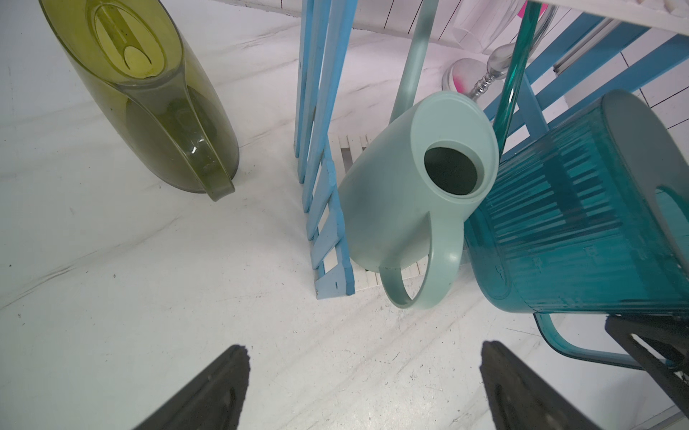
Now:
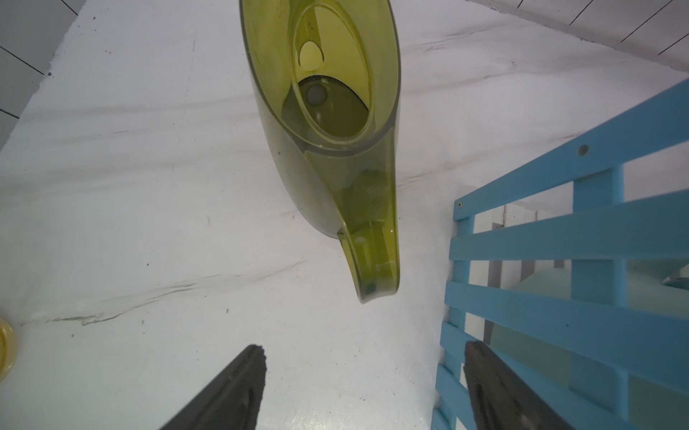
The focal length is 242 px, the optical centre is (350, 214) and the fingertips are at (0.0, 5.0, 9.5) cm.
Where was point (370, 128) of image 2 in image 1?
[167, 69]
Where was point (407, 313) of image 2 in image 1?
[277, 227]
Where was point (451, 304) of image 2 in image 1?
[309, 212]
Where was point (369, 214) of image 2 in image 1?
[186, 128]
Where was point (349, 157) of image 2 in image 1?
[157, 88]
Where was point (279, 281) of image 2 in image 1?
[160, 238]
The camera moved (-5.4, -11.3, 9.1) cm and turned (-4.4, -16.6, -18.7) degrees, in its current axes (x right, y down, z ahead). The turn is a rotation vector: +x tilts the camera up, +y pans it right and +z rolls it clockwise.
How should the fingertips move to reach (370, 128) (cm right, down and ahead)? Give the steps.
Same point in image 1: (167, 69)
Lens distortion: small, but non-square pixels can throw off triangulation
Depth by eye: about 11.9 cm
Right of the camera: about 1.0 cm
Down from the camera: about -4.0 cm
From the fingertips = (right, down, depth) - fingertips = (1.0, -4.0, 11.9) - (0.0, 5.0, 9.5) = (1.0, -9.0, 2.4) cm
Between the fingers? no
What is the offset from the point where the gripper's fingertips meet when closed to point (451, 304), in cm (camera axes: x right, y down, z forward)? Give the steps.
Same point in image 1: (309, 212)
Lens distortion: small
Corrected for the turn = (309, 212) rotated by (4.4, 16.6, 18.7) degrees = (384, 192)
Parallax in y = 192 - 304 = -112 px
Pixels from centre = 192 - 214 = -22 px
Depth = (focal length * move down - pixels from centre * move ahead) / parallax = (242 * (-11.3) - (-22) * 9.1) / (-112) = (-2734.6 - (-200.2)) / (-112) = -2534.4 / (-112) = 22.6 cm
Right of the camera: about 9.4 cm
Down from the camera: about 8.0 cm
From the fingertips = (right, down, depth) - fingertips = (9.4, 8.0, 22.6) - (0.0, 5.0, 9.5) = (9.4, 3.0, 13.1) cm
Between the fingers? no
